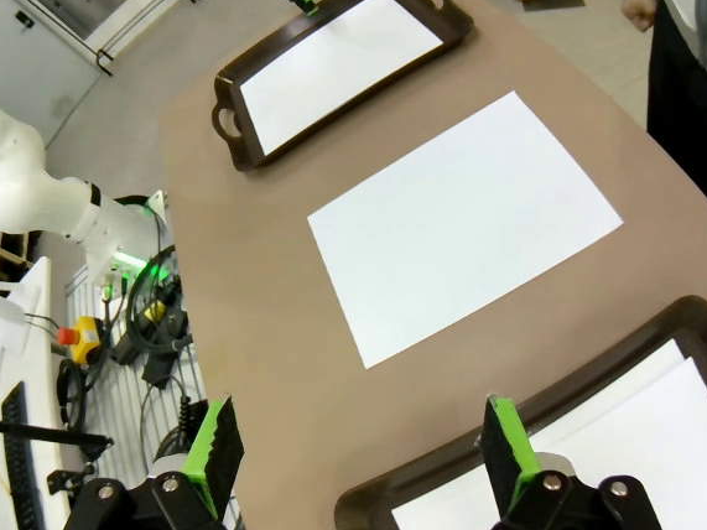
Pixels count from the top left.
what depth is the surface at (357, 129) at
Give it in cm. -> 56.8 cm
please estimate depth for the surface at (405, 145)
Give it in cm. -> 52.3 cm
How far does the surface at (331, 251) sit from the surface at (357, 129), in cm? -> 17.5 cm
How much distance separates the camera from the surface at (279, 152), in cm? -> 59.0 cm
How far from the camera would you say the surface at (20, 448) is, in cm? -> 76.3 cm
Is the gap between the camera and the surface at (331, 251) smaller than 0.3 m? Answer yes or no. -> no
